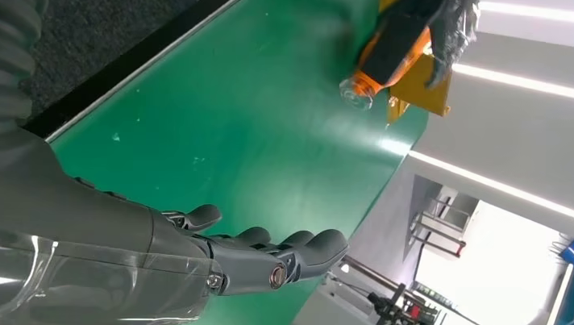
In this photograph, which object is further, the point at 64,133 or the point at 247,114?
the point at 247,114

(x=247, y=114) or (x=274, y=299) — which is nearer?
(x=247, y=114)

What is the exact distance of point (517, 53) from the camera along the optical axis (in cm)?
109.2

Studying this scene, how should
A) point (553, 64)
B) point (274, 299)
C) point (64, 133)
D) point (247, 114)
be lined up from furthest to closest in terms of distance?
point (553, 64) → point (274, 299) → point (247, 114) → point (64, 133)

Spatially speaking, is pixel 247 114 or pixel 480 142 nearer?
pixel 247 114

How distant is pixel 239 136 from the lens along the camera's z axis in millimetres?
424

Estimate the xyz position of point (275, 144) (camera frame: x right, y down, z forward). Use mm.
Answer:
(-17, -25, 496)

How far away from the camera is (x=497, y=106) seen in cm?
123.4

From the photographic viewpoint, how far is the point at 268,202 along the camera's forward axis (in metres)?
0.541

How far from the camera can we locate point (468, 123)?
52.32 inches

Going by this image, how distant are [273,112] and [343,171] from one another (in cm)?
32.0

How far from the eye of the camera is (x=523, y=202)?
1.392m

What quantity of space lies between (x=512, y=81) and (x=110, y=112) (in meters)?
1.255

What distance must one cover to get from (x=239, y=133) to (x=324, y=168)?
10.86 inches

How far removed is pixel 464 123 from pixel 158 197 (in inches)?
50.43

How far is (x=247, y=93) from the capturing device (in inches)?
15.96

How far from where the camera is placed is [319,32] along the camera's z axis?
0.477 m

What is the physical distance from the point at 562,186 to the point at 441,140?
0.422 meters

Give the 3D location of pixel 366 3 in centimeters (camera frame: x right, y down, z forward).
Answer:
(12.3, -24.8, 54.7)

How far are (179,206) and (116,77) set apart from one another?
0.525 feet

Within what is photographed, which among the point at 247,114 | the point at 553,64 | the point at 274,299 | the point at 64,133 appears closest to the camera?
the point at 64,133

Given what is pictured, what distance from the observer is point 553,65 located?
3.474 ft

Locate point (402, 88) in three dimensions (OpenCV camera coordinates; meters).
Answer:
(0.236, -0.153, 0.726)
